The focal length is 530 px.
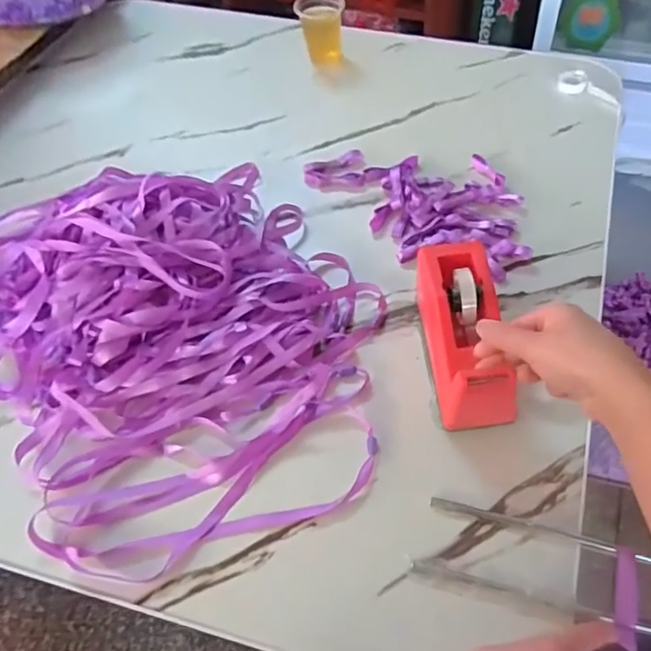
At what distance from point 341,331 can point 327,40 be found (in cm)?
47.3

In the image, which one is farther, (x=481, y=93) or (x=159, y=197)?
(x=481, y=93)

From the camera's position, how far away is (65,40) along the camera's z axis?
0.88 m

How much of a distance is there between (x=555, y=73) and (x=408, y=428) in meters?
0.57

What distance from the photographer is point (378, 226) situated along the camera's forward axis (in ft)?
1.90

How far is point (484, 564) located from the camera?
1.155 ft

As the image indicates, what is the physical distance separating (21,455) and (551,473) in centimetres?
42.4

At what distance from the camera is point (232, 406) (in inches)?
17.96

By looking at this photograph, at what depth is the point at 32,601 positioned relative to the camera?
111.1 centimetres

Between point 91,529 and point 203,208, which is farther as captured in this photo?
point 203,208

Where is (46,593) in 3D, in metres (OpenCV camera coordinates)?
(-0.561, 0.555, 1.115)

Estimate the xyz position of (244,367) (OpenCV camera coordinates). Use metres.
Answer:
(-0.066, 0.039, 0.465)

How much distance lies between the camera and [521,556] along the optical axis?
353 mm

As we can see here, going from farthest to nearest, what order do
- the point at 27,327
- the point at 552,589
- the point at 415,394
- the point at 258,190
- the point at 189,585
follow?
the point at 258,190 → the point at 27,327 → the point at 415,394 → the point at 189,585 → the point at 552,589

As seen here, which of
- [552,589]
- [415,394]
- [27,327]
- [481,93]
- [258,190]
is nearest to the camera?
[552,589]

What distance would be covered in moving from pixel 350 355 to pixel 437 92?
18.60 inches

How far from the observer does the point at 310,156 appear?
662 millimetres

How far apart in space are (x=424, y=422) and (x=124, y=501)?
0.24 metres

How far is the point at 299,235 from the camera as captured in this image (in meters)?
0.59

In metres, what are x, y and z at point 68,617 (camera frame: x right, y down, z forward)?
(-0.508, 0.594, 1.086)

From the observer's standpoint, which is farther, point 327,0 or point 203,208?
point 327,0

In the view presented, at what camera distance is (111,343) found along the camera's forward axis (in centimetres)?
47.7

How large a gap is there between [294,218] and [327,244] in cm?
5.0
